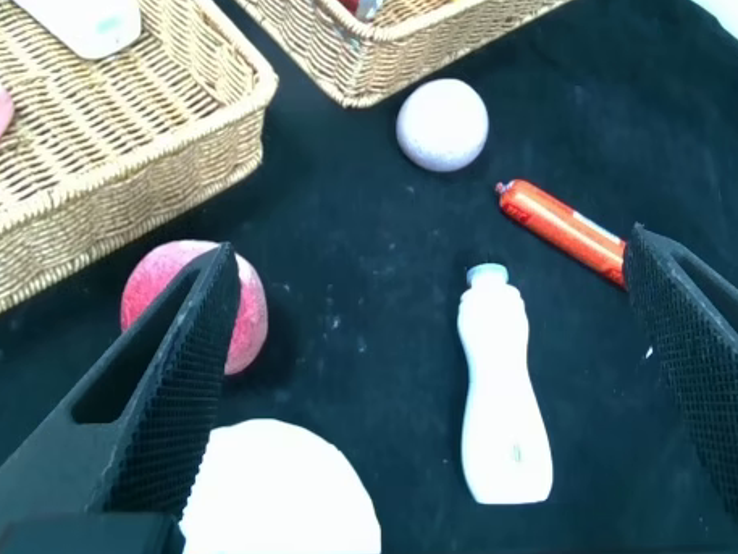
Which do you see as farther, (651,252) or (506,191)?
(506,191)

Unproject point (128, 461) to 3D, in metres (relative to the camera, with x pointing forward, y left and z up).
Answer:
(0.075, 0.034, -0.026)

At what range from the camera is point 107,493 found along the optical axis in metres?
0.07

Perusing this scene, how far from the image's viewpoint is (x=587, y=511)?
0.969 ft

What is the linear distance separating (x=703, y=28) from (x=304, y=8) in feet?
1.75

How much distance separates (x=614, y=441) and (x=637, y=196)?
21.9 centimetres

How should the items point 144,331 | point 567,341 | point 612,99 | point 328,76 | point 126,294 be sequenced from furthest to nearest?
point 612,99 → point 328,76 → point 567,341 → point 126,294 → point 144,331

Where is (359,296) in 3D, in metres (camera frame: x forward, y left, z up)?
(0.320, 0.005, -0.012)

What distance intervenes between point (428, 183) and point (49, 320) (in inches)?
9.83

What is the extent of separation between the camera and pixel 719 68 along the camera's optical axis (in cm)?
57.2

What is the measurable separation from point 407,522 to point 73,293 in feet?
0.69

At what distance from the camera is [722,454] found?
86 mm

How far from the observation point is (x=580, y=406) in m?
0.33

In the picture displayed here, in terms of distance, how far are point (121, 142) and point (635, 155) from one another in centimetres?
41.6

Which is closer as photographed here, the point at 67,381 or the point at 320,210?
the point at 67,381

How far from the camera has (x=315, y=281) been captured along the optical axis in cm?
31.7

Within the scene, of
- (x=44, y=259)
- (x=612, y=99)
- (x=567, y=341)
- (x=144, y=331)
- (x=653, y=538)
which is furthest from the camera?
(x=612, y=99)

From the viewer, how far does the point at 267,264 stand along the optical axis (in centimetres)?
31.4

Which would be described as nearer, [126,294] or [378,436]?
[126,294]

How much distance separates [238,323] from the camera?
0.24m

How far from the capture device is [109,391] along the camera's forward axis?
8.5 centimetres

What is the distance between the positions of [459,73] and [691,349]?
40.3 cm

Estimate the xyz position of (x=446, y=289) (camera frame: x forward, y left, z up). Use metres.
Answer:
(0.340, -0.051, -0.008)
